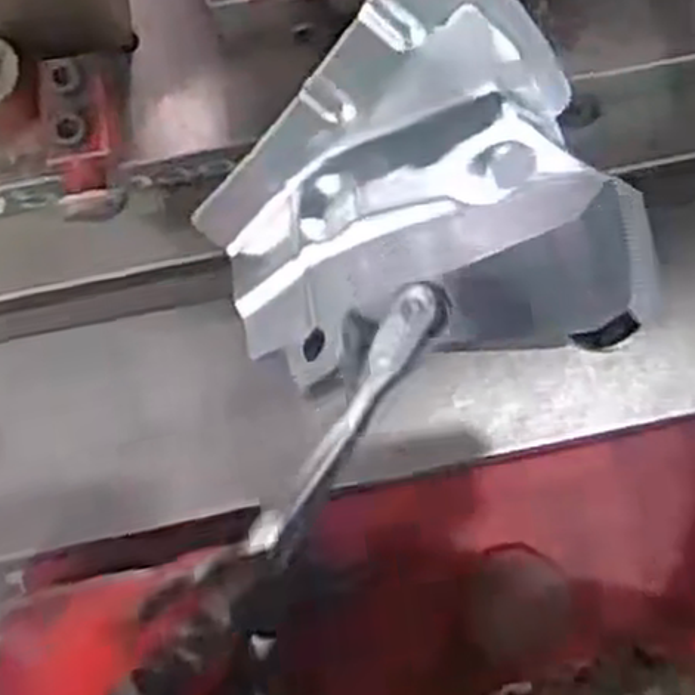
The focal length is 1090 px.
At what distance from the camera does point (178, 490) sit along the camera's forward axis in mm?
615

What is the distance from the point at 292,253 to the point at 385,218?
0.053 metres

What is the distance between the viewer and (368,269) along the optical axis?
1.705 feet

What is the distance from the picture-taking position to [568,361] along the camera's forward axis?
602 mm

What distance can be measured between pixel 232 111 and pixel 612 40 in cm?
21.3

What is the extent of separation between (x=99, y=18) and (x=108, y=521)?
27.0 centimetres

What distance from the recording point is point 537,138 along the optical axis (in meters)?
0.496

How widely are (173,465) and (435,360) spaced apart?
154 millimetres

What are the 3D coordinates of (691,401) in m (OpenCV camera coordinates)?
(0.188, 0.029, 0.592)

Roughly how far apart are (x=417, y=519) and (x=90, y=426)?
18.7 cm

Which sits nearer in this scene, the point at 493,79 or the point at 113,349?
the point at 493,79

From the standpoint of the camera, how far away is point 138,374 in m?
0.622

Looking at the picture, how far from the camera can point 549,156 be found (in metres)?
0.490

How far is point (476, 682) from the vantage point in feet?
2.018

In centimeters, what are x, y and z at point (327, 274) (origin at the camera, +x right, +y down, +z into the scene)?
(-0.9, -3.6, 53.4)

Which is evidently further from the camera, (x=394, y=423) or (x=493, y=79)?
(x=394, y=423)

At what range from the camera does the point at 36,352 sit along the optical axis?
24.50 inches

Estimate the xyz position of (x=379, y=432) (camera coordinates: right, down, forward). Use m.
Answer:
(0.018, 0.046, 0.616)

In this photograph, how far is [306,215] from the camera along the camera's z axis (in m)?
0.544

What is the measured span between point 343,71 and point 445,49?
5.1 cm

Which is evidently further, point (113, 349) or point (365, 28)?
point (113, 349)
